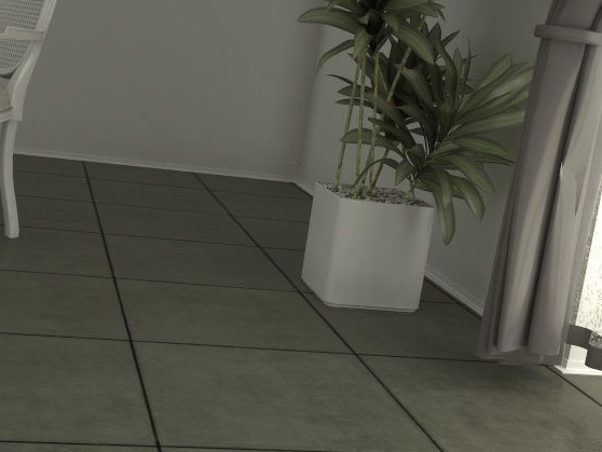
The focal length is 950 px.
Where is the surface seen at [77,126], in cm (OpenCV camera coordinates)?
(-124, -55, 520)

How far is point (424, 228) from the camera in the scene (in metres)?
3.09

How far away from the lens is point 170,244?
3581mm

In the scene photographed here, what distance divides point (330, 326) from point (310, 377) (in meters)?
0.47

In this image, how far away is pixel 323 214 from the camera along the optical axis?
10.4 ft

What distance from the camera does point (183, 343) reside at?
2.50 metres

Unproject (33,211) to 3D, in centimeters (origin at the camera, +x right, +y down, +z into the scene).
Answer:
(-107, -6, 378)

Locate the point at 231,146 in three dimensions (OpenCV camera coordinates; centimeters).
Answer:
(-40, -46, 545)

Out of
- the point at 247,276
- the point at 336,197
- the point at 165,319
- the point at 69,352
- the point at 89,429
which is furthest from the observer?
the point at 247,276

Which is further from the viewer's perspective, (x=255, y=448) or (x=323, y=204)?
(x=323, y=204)

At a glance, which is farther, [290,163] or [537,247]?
[290,163]

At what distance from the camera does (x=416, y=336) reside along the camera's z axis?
2.89 metres

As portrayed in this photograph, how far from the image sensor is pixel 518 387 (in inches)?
101

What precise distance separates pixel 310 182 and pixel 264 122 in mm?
452

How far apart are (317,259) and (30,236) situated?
1042 millimetres

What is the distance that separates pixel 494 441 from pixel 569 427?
0.26 m

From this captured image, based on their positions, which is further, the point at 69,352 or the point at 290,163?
the point at 290,163

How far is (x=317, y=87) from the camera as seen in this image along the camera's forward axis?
538 centimetres

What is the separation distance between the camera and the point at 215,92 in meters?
5.36

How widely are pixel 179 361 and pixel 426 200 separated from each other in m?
1.72

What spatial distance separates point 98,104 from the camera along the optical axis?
5.20m

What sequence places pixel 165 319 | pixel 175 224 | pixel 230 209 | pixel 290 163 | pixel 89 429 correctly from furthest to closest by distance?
pixel 290 163 > pixel 230 209 > pixel 175 224 > pixel 165 319 > pixel 89 429

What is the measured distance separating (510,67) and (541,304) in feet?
2.67
